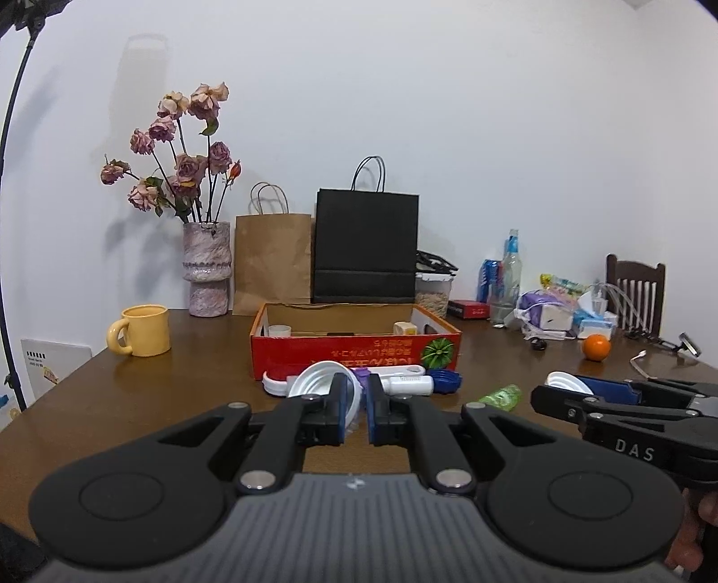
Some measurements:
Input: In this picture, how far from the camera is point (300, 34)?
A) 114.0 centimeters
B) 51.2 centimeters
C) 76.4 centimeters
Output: C) 76.4 centimeters
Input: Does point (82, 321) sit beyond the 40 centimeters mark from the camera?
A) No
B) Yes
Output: B) Yes
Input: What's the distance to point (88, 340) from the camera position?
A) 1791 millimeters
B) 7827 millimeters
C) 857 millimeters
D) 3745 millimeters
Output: C) 857 millimeters
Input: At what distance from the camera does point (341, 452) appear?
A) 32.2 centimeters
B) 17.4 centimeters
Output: A) 32.2 centimeters
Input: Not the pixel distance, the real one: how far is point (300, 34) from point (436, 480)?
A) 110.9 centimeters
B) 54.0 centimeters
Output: A) 110.9 centimeters
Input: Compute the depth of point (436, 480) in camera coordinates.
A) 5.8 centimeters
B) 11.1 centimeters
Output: A) 5.8 centimeters
